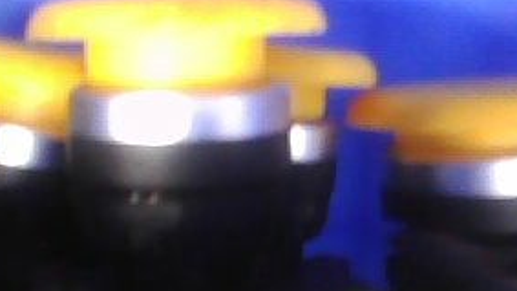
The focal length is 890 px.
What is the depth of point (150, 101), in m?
0.108
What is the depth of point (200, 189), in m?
0.108
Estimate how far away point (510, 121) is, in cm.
13.3
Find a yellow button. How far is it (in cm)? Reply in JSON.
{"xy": [472, 119], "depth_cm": 13.4}
